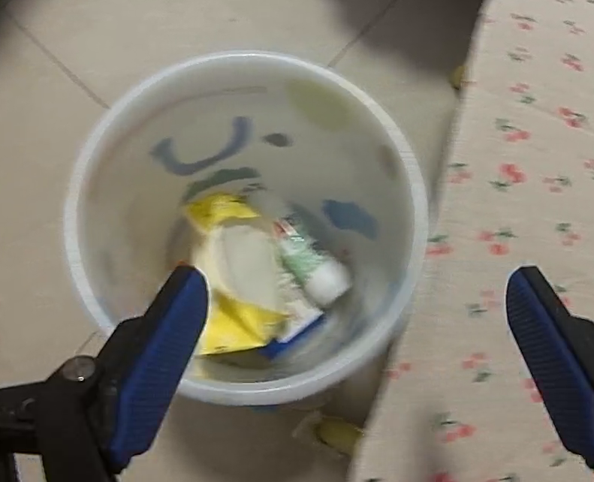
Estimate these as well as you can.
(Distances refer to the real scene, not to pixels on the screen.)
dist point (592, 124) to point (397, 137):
12.4 centimeters.
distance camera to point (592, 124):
22.8 centimeters.
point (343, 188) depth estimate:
32.0 centimeters.
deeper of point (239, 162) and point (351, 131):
Point (239, 162).
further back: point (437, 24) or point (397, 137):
Point (437, 24).
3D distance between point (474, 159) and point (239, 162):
19.1 centimeters.
